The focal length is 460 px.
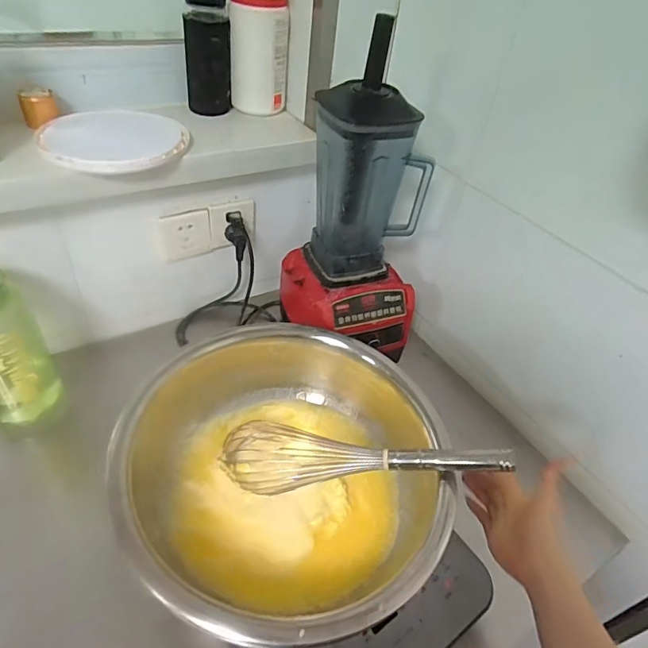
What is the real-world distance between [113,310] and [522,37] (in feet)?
2.567

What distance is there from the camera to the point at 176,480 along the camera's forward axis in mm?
585

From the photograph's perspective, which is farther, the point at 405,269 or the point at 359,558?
the point at 405,269

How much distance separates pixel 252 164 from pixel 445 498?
56.9cm

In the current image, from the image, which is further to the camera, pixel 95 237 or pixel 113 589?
pixel 95 237

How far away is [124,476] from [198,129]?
594 mm

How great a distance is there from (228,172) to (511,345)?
0.554 meters

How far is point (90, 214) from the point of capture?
760 mm

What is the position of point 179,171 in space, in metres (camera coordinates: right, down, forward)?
(-0.220, -0.231, 0.707)

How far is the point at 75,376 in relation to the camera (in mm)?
814

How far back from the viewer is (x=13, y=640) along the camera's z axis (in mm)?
532

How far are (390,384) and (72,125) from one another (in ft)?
2.008

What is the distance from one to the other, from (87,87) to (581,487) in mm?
1041

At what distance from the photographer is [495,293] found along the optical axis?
0.789 meters

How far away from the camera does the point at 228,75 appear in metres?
0.812

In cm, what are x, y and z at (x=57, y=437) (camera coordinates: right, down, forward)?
(-45.8, 19.6, 79.9)

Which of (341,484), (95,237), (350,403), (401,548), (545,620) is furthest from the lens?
(95,237)

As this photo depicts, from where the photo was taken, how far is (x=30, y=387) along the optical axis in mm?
738

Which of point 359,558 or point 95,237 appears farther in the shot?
point 95,237

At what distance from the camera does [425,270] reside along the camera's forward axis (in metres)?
0.923

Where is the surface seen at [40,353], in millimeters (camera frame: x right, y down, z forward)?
(-442, 46, 724)

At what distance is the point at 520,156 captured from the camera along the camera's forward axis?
2.193 ft

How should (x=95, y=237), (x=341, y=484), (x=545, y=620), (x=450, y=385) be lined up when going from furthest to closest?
(x=450, y=385), (x=95, y=237), (x=341, y=484), (x=545, y=620)
